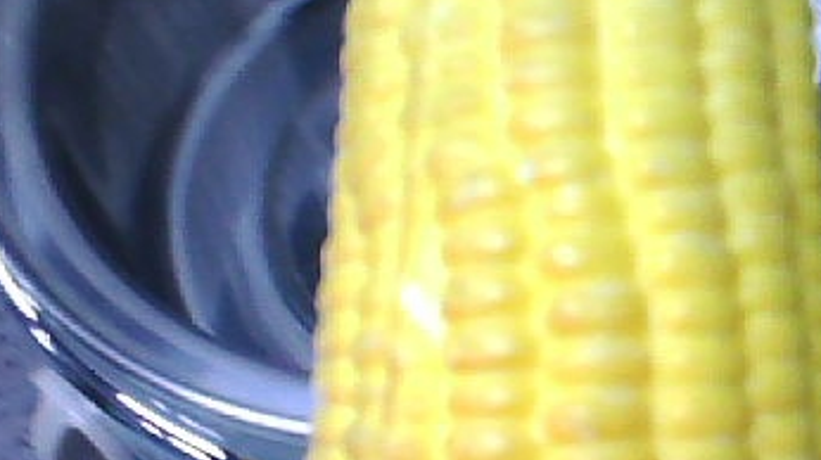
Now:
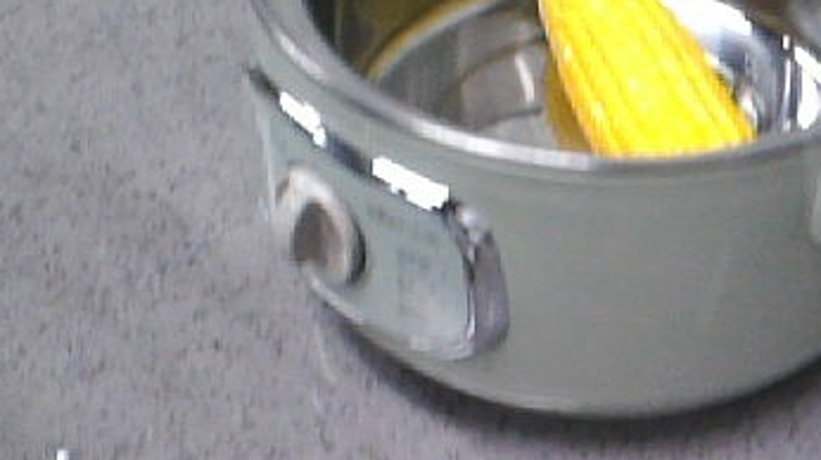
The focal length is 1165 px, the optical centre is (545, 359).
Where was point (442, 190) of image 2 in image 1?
[217, 445]
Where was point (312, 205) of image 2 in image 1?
[71, 429]
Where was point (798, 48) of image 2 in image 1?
hidden
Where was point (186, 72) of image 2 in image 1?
out of view
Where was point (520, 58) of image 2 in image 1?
hidden
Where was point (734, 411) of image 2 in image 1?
out of view
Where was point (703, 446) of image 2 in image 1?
out of view
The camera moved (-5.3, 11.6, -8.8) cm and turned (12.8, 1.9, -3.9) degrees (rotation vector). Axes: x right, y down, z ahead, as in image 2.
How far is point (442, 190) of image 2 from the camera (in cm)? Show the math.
In image 1: (217, 445)
Lens distortion: small
With the camera's turn undone = (217, 445) rotated by (-12.8, -1.9, 3.9) degrees = (146, 692)
Disparity in y = 692 − 190 = 502 px
Pixels from centre = 692 − 359 = 333 px
Depth = (focal length × move down − pixels from centre × move ahead) / disparity = (1165 × 11.6 − 333 × (-8.8)) / 502 = (13514 − (-2930.4)) / 502 = 16444.4 / 502 = 32.8 cm
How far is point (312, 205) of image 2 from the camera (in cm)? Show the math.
In image 1: (71, 429)
Lens distortion: small
With the camera's turn undone = (71, 429) rotated by (-12.8, -1.9, 3.9) degrees = (-6, 665)
Disparity in y = 665 − 205 = 460 px
Pixels from centre = 665 − 359 = 306 px
Depth = (focal length × move down − pixels from centre × move ahead) / disparity = (1165 × 11.6 − 306 × (-8.8)) / 460 = (13514 − (-2692.8)) / 460 = 16206.8 / 460 = 35.2 cm
